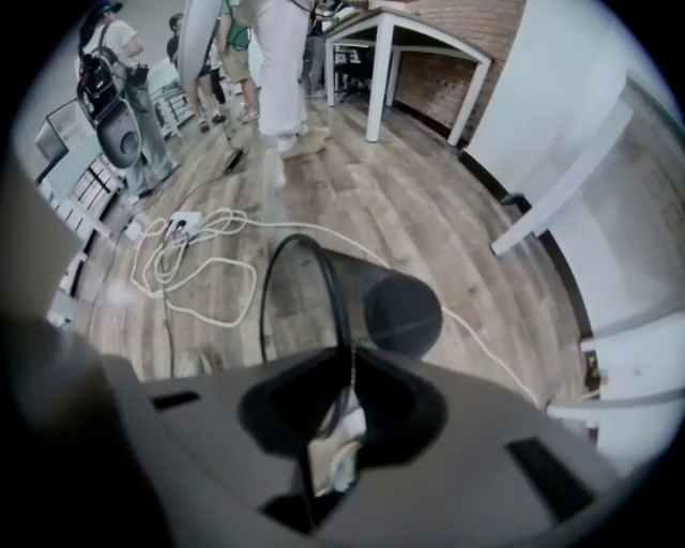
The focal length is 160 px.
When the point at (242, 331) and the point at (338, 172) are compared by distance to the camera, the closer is the point at (242, 331).
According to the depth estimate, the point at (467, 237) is 546 mm from the camera.
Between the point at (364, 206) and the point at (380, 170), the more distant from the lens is the point at (380, 170).
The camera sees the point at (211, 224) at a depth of 532 mm.
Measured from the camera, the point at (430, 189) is 658 mm away.
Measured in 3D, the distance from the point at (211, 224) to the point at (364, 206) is 628 mm.
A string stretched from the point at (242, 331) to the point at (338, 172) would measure 734 mm.
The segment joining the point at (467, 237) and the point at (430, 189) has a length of 282 mm.
